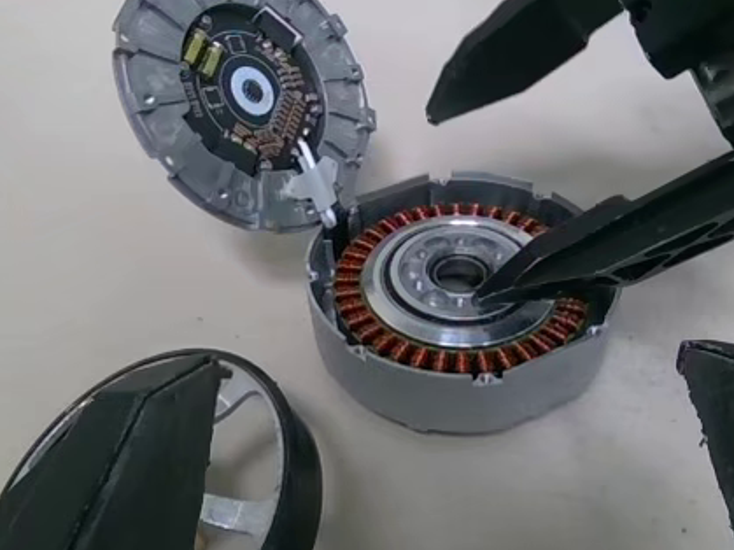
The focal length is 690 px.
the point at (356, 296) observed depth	204 mm
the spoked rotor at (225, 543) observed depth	169 mm
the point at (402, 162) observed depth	283 mm
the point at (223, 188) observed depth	194 mm
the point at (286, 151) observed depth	219 mm
